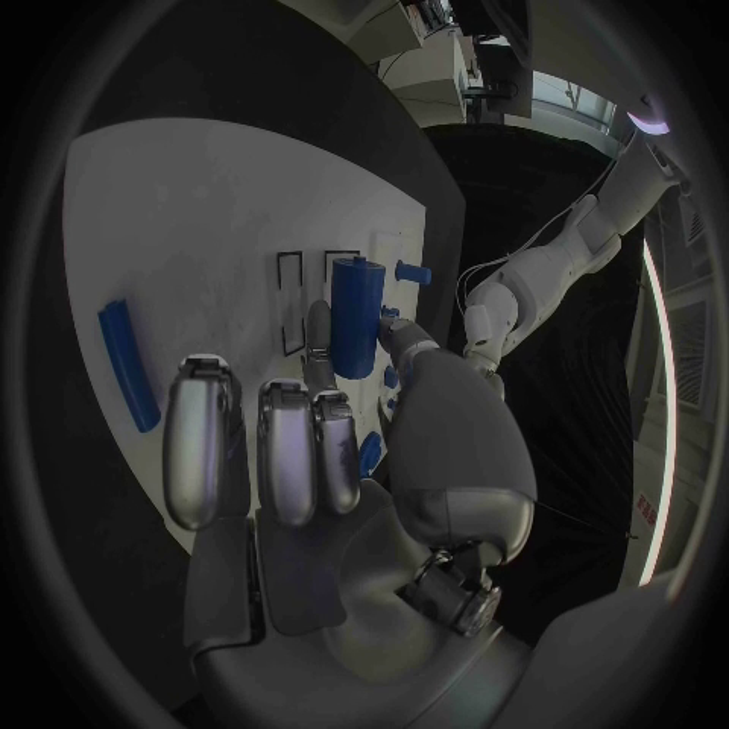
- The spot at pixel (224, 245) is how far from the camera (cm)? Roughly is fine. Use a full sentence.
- From the lens, the spot at pixel (224, 245) is about 9 cm away.
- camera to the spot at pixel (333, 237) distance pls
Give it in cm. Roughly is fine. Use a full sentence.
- From where the picture was taken, the spot at pixel (333, 237) is about 16 cm away.
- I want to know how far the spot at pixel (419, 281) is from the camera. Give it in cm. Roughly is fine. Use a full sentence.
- The range from the camera to the spot at pixel (419, 281) is 23 cm.
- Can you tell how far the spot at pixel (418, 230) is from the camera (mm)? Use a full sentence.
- The spot at pixel (418, 230) lies at roughly 281 mm from the camera.
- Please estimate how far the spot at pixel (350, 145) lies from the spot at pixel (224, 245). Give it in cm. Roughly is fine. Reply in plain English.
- Straight-line distance, the spot at pixel (350, 145) to the spot at pixel (224, 245): 13 cm.
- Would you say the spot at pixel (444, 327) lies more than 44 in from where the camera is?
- No
